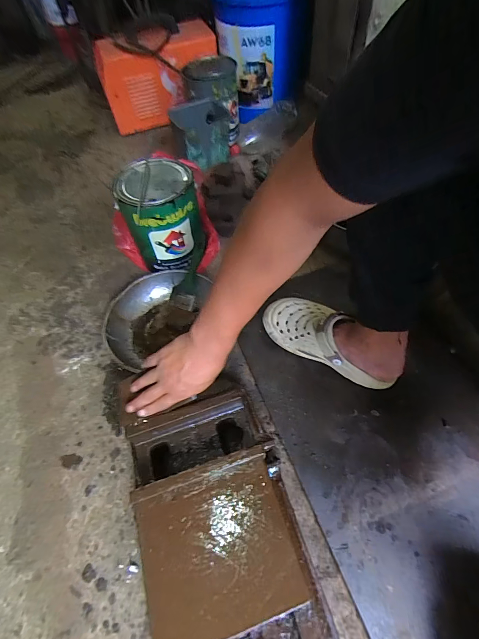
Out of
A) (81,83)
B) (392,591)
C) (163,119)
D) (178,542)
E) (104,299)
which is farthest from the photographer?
(81,83)

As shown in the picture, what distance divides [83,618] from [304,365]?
51.0 cm

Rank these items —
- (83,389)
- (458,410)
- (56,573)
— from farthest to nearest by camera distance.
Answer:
(83,389) > (458,410) > (56,573)

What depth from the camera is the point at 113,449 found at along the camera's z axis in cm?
55.7

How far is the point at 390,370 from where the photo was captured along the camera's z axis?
53.1 cm

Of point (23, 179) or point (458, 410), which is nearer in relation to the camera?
point (458, 410)

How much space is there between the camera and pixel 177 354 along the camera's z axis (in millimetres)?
415

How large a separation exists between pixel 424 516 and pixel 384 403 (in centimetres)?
17.4

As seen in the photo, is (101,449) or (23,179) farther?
(23,179)

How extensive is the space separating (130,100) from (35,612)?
4.931 feet

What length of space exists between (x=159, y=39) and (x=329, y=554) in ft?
5.098

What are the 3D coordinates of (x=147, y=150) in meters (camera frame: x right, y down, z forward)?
(-0.380, -0.699, 1.274)

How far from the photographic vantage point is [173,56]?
114.7cm

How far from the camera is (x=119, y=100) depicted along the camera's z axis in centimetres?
119.3

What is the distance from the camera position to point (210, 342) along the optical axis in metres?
0.381

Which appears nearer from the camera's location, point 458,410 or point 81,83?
point 458,410

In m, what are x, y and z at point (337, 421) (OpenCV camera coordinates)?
(0.173, 0.180, 0.545)

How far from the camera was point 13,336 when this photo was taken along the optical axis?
718 millimetres

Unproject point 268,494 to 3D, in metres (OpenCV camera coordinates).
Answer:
(0.037, 0.226, 0.398)

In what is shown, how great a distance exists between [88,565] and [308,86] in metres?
1.206

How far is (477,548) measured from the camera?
448mm

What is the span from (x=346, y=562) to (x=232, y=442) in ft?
0.769

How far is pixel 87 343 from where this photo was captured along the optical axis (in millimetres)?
685
